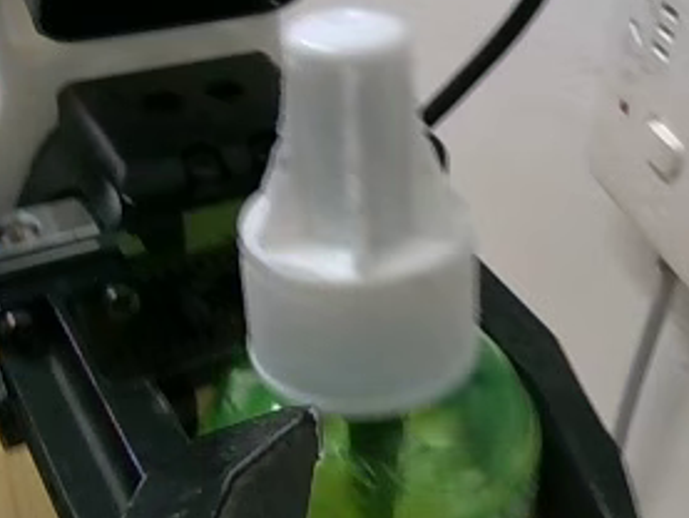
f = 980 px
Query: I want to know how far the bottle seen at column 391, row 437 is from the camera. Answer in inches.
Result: It's about 4.9 in away.
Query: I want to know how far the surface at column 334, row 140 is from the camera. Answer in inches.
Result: It's about 4.1 in away.
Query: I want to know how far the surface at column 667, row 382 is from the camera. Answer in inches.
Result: It's about 14.0 in away.
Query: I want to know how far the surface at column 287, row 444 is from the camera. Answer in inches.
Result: It's about 3.7 in away.
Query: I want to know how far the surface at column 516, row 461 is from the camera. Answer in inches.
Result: It's about 5.1 in away.
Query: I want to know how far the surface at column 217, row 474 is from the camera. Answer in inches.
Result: It's about 3.3 in away.
